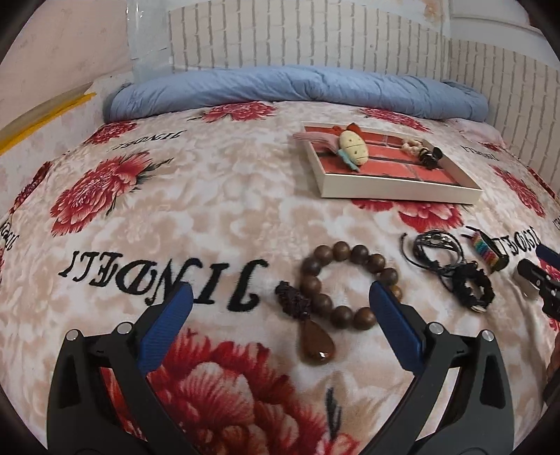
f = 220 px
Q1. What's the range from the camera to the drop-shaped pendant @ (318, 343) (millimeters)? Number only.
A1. 139

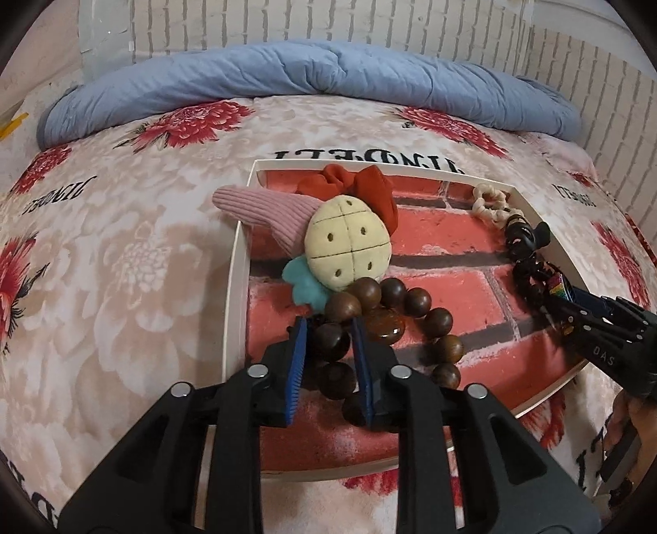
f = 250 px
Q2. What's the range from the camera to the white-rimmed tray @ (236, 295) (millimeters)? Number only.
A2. 136

